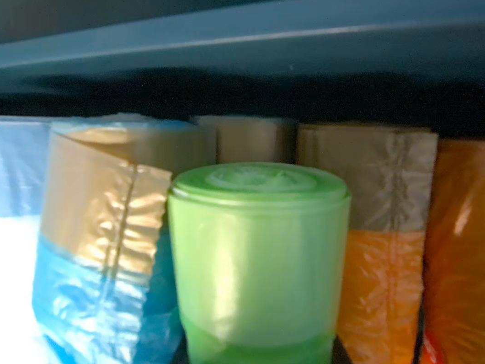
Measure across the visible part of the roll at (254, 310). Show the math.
True span ≈ 3.8 cm
Endpoints: (179, 310), (337, 310)
Span in the image = 337 - 179 = 158 px
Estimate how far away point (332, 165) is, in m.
0.090
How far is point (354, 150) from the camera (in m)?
0.087
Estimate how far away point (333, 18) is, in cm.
6.2
